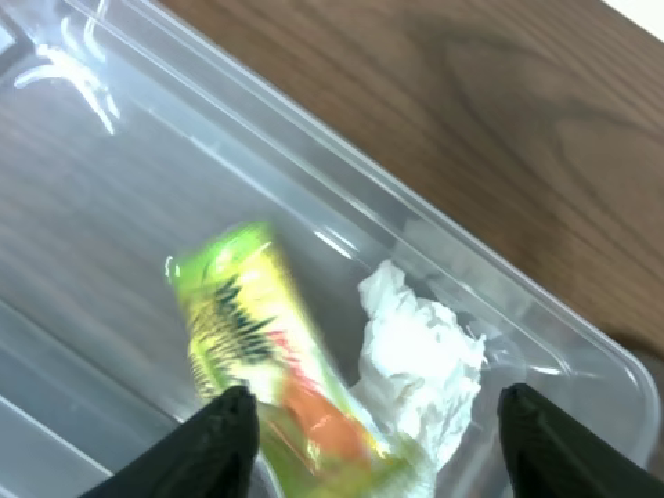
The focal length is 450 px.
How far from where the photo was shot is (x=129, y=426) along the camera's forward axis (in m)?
0.216

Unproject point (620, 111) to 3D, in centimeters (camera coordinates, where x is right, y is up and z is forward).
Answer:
(18.5, 8.8, 27.0)

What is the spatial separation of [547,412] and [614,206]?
0.235 metres

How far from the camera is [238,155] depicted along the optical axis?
0.236m

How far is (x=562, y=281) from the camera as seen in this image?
0.248m

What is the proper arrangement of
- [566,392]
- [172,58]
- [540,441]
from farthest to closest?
[172,58] → [566,392] → [540,441]

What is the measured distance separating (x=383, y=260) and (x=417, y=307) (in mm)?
43

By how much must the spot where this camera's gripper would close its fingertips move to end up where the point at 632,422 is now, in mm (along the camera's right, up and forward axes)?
(89, -22, 40)

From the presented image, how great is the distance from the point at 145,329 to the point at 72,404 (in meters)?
0.045

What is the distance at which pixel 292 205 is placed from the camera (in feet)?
0.775

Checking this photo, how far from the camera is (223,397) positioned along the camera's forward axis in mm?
86

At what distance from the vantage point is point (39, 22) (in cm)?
21.8

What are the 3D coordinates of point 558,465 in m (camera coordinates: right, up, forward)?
(0.034, -0.033, 0.065)

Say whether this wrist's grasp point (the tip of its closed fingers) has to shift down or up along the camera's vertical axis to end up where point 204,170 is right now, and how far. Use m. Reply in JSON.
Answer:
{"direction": "up", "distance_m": 0.074}

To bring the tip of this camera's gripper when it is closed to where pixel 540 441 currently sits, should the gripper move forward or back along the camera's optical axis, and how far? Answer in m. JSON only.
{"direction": "back", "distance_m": 0.023}

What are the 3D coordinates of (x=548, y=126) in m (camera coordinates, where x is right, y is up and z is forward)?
(0.133, 0.075, 0.264)

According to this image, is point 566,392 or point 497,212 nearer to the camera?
point 566,392

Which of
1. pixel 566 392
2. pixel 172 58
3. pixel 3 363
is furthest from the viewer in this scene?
pixel 172 58

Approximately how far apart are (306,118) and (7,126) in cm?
14.7

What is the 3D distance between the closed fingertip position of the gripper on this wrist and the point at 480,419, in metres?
0.153

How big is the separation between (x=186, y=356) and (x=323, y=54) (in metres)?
0.180

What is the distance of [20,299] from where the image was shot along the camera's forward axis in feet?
0.734

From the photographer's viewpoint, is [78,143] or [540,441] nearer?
[540,441]

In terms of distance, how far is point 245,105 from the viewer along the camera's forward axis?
0.248 m

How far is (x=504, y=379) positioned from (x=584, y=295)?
73 mm

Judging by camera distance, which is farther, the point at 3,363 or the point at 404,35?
the point at 404,35

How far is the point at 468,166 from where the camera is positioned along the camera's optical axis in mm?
256
